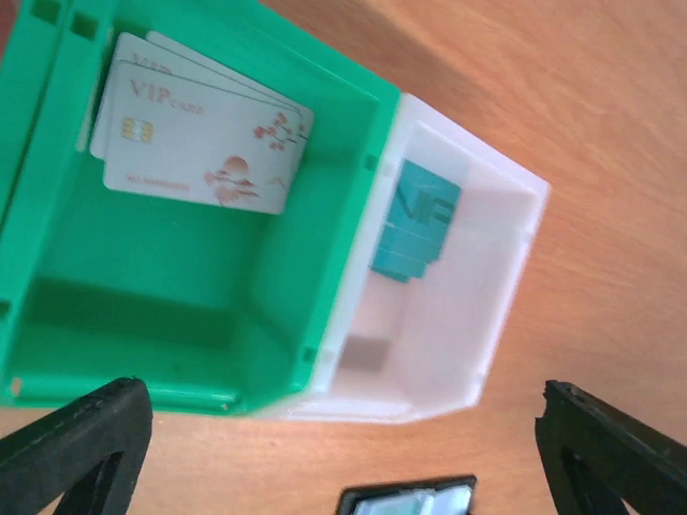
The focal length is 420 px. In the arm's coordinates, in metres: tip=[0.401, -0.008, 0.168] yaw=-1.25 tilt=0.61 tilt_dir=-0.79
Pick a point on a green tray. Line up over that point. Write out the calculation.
Green tray: pixel (201, 300)
Spot straight below the gripper: (191, 267)
Offset right in the image: about 0.005 m
Offset up in the image: about -0.020 m
Image right, in the arm's axes = (cos(yaw), sin(yaw)) = (cos(-1.25), sin(-1.25)) = (0.315, -0.949)
Image up, in the arm's axes = (-sin(yaw), cos(yaw)) = (0.949, 0.315)
Move = offset right * image right + offset up * image up = 0.005 * (0.315, -0.949) + (-0.020) * (0.949, 0.315) = (-0.017, -0.011) m
New position = tip + move = (0.401, -0.008) + (-0.017, -0.011) = (0.384, -0.019) m
Length of the move = sqrt((-0.017)^2 + (-0.011)^2) = 0.02025 m
Lined up to begin with (within 0.02 m)? 0.02025 >= 0.02, so no
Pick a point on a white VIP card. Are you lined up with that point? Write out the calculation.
White VIP card: pixel (185, 142)
Spot straight below the gripper: (191, 267)
Offset right in the image: about -0.003 m
Offset up in the image: about 0.065 m
Image right, in the arm's axes = (cos(yaw), sin(yaw)) = (cos(-1.25), sin(-1.25)) = (0.315, -0.949)
Image up, in the arm's axes = (-sin(yaw), cos(yaw)) = (0.949, 0.315)
Move = offset right * image right + offset up * image up = -0.003 * (0.315, -0.949) + 0.065 * (0.949, 0.315) = (0.061, 0.023) m
New position = tip + move = (0.401, -0.008) + (0.061, 0.023) = (0.462, 0.015) m
Length of the move = sqrt(0.061^2 + 0.023^2) = 0.065 m
Lined up (within 0.02 m)? 0.065 >= 0.02, so no
